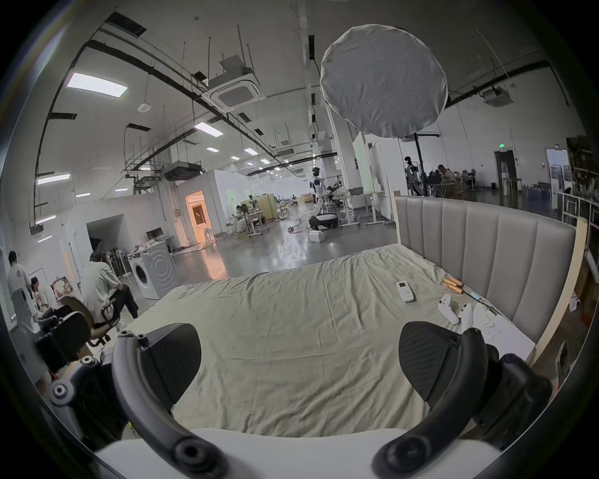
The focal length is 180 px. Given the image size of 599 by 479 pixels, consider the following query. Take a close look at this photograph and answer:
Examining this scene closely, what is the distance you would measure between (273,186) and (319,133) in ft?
10.513

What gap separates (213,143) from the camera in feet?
22.377

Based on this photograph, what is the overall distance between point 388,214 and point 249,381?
3.962 m

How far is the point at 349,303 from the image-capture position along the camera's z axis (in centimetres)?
71.1

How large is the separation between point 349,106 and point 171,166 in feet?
23.807

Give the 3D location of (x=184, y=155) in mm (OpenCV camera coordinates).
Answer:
(-5117, -3726, 6204)

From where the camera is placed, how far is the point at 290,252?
3.284m

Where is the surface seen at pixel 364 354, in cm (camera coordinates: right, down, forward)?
(19.7, 35.1, 44.3)

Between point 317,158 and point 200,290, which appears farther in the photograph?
point 317,158

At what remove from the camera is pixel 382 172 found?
3.347m

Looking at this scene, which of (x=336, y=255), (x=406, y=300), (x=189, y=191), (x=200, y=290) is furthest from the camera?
(x=189, y=191)

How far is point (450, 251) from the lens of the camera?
2.013 feet

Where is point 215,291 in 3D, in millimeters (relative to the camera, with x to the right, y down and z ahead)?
(-591, 363, 1123)

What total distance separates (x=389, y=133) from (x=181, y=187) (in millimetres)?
8641

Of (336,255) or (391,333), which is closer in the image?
(391,333)

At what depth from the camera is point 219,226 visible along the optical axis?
281.47 inches

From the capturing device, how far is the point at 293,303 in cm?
81.9

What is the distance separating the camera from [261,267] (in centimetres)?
288.7

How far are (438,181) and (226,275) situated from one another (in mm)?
4978

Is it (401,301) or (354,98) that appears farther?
(354,98)

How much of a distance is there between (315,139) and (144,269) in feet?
26.735

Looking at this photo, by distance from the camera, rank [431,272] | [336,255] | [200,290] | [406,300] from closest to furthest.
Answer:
[406,300] → [431,272] → [200,290] → [336,255]

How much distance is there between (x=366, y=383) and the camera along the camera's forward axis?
1.137 ft
